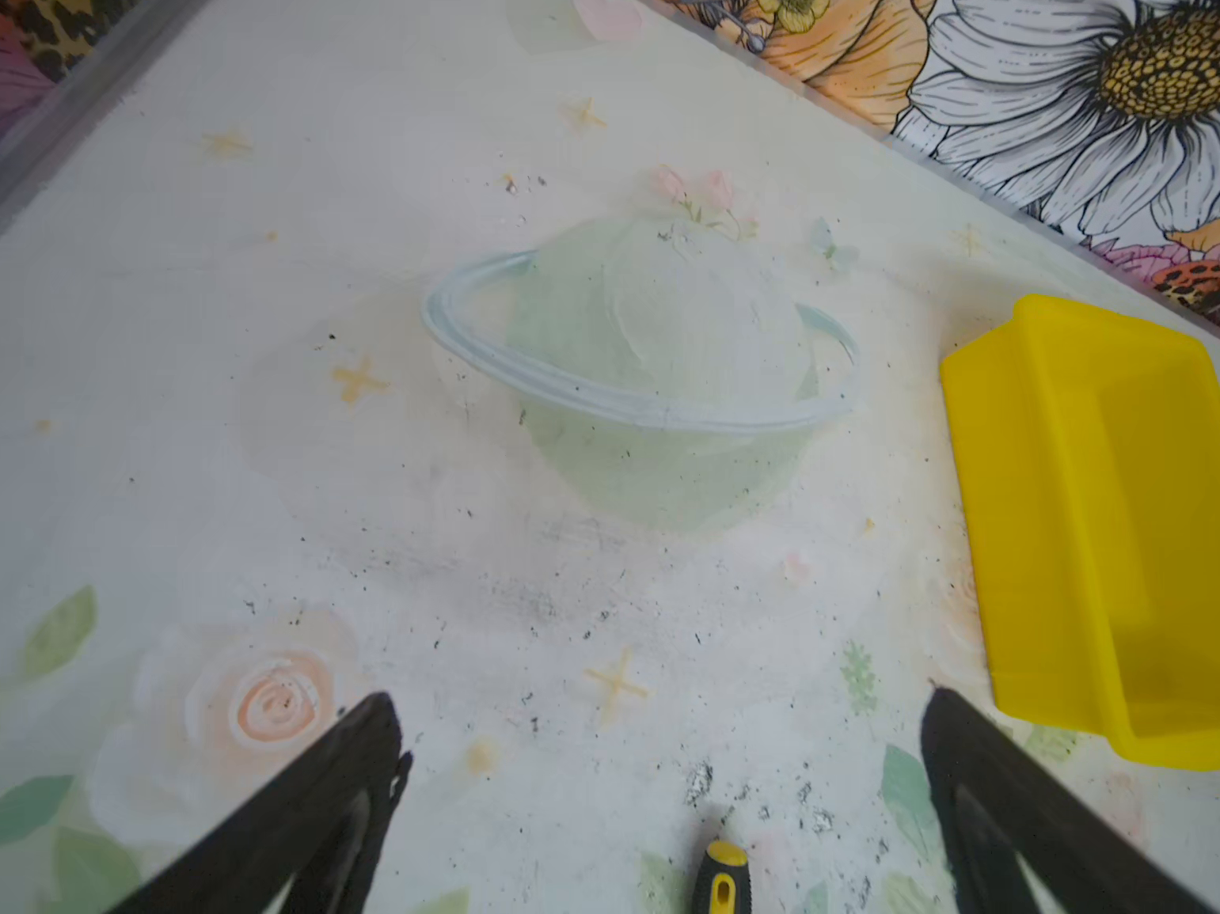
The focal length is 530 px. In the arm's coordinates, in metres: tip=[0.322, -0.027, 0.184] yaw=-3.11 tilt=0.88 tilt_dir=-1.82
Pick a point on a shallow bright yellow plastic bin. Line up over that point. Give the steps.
Shallow bright yellow plastic bin: pixel (1145, 645)
Going straight down, the gripper lands at: (540, 678)
Error right in the picture ≈ 0.414 m
Error up in the picture ≈ 0.008 m
Picture right, in the arm's axes = (cos(yaw), sin(yaw)) = (cos(-3.11), sin(-3.11)) = (-1.000, -0.032)
Picture up, in the arm's axes = (-sin(yaw), cos(yaw)) = (0.032, -1.000)
Move = error right × picture right + error up × picture up = 0.414 × (-1.000, -0.032) + 0.008 × (0.032, -1.000) = (-0.414, -0.021) m
Target = tip + move = (0.322, -0.027) + (-0.414, -0.021) = (-0.092, -0.048) m
Distance to move = √((-0.414)² + (-0.021)²) = 0.415 m
Lined up already (within 0.02 m)? 0.415 ≥ 0.02, so no
